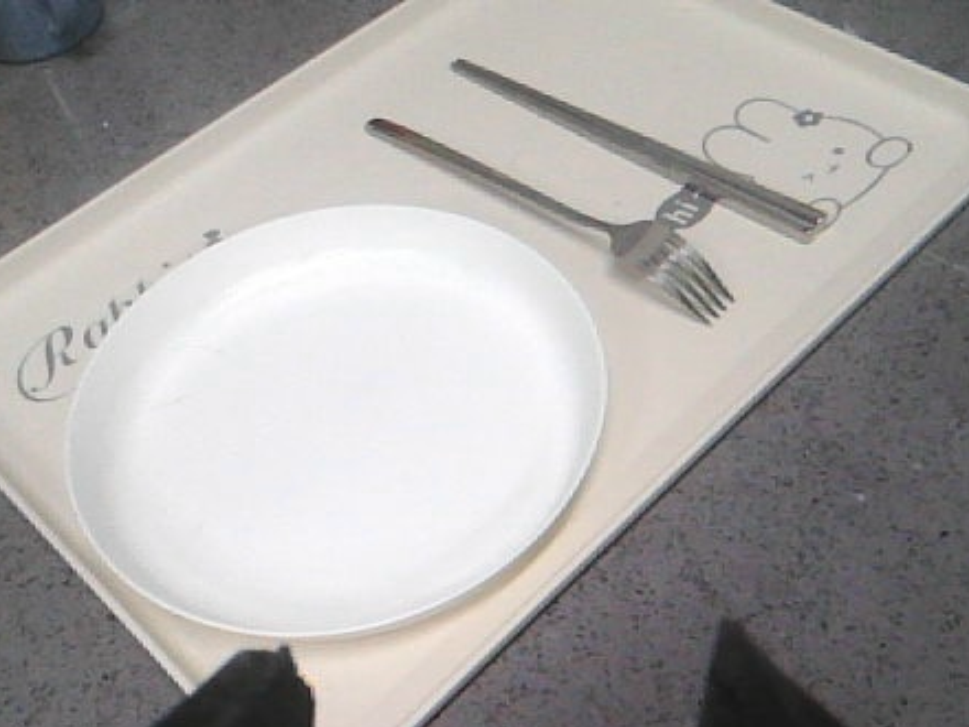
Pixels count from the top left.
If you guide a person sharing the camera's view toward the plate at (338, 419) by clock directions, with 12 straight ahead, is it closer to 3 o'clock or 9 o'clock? 9 o'clock
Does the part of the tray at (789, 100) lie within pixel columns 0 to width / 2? no
